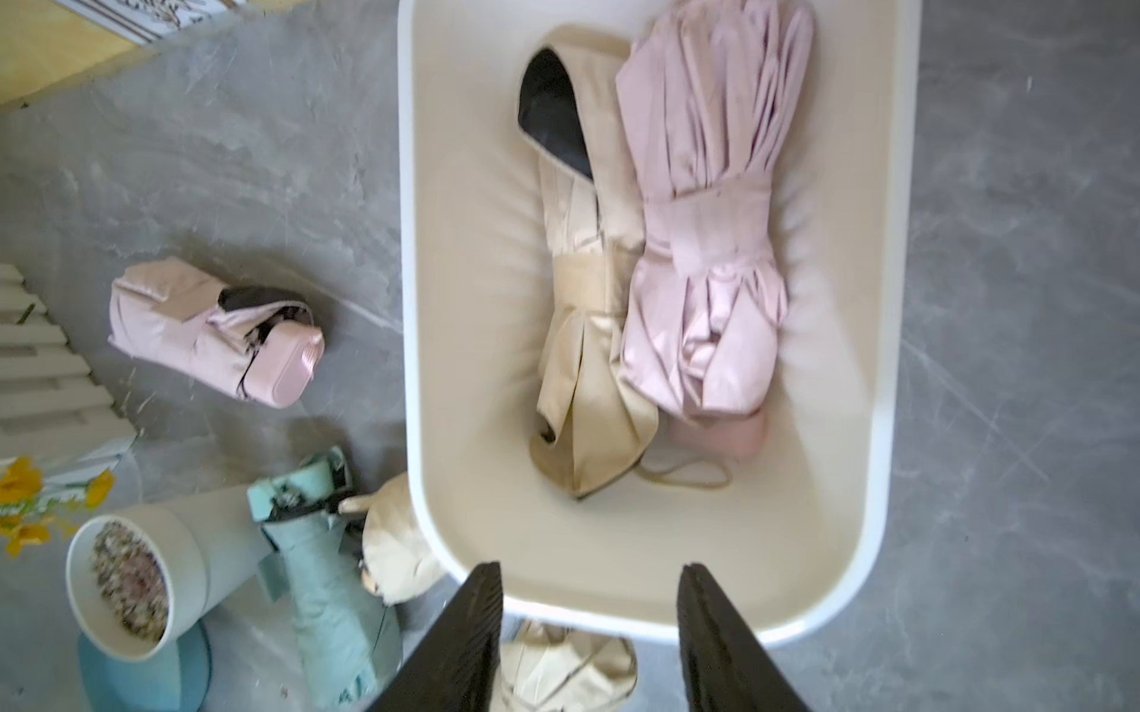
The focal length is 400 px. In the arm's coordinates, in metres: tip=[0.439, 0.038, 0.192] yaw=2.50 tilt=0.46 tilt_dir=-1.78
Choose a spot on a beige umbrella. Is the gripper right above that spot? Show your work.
Beige umbrella: at (599, 419)
Where the gripper would land: (627, 459)
Offset right in the image ≈ -0.015 m
Offset up in the image ≈ 0.017 m
Image right, in the arm's axes = (cos(yaw), sin(yaw)) = (cos(2.50), sin(2.50)) = (-0.801, 0.598)
Image up, in the arm's axes = (-sin(yaw), cos(yaw)) = (-0.598, -0.801)
Move = offset right × image right + offset up × image up = -0.015 × (-0.801, 0.598) + 0.017 × (-0.598, -0.801) = (0.002, -0.023) m
New position = tip + move = (0.439, 0.038) + (0.002, -0.023) = (0.441, 0.015) m
Distance to move = √(0.002² + (-0.023)²) = 0.023 m
Lined up (within 0.02 m)? 0.023 ≥ 0.02, so no
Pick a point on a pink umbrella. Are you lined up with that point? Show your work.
Pink umbrella: at (710, 80)
Where the gripper would land: (627, 459)
Offset right in the image ≈ 0.032 m
Offset up in the image ≈ 0.151 m
Image right, in the arm's axes = (cos(yaw), sin(yaw)) = (cos(2.50), sin(2.50)) = (-0.801, 0.598)
Image up, in the arm's axes = (-sin(yaw), cos(yaw)) = (-0.598, -0.801)
Move = offset right × image right + offset up × image up = 0.032 × (-0.801, 0.598) + 0.151 × (-0.598, -0.801) = (-0.116, -0.102) m
New position = tip + move = (0.439, 0.038) + (-0.116, -0.102) = (0.323, -0.064) m
Distance to move = √((-0.116)² + (-0.102)²) = 0.154 m
Lined up (within 0.02 m)? 0.154 ≥ 0.02, so no
